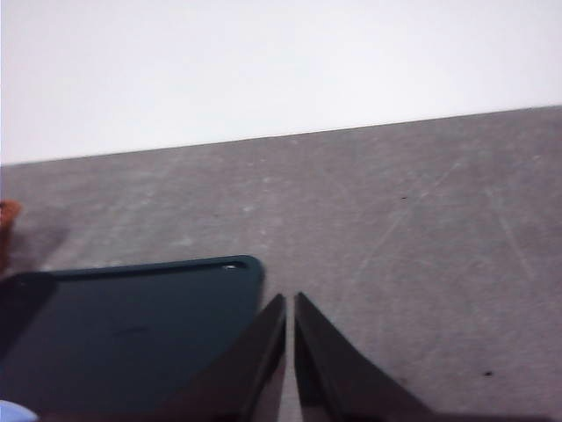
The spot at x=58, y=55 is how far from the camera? About 67.6 centimetres from the camera.
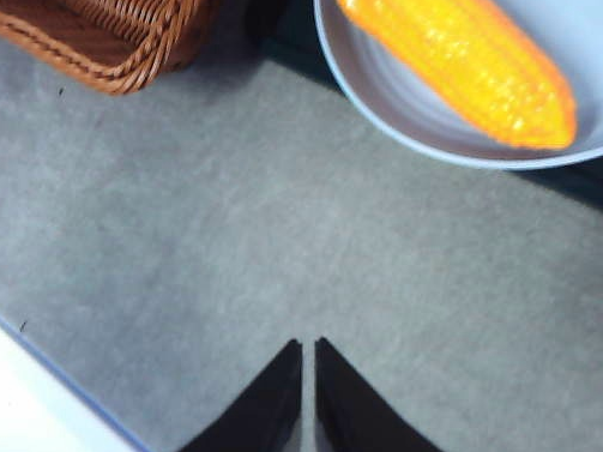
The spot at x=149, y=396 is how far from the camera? About 31.4 centimetres from the camera.
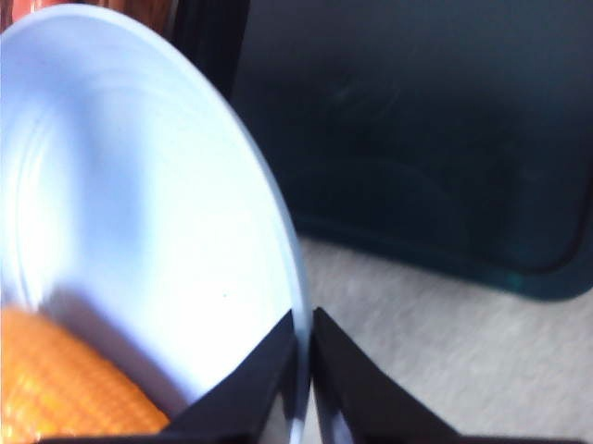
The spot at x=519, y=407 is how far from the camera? About 17.7 centimetres from the camera.
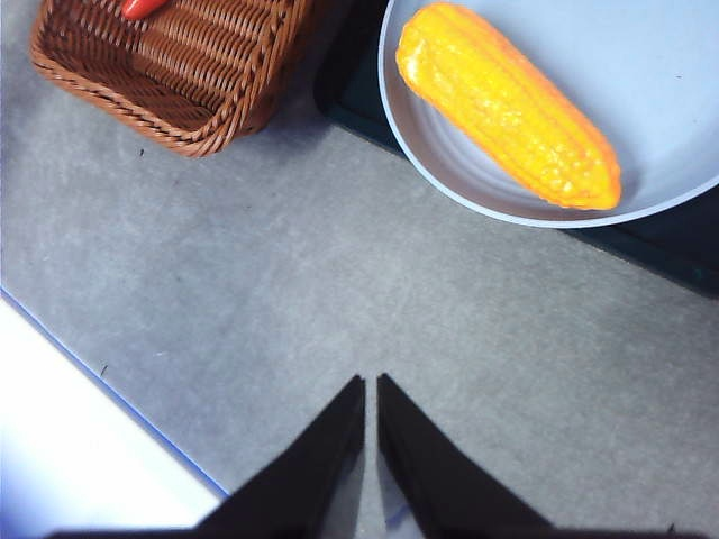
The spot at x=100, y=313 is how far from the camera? About 36.6 centimetres from the camera.
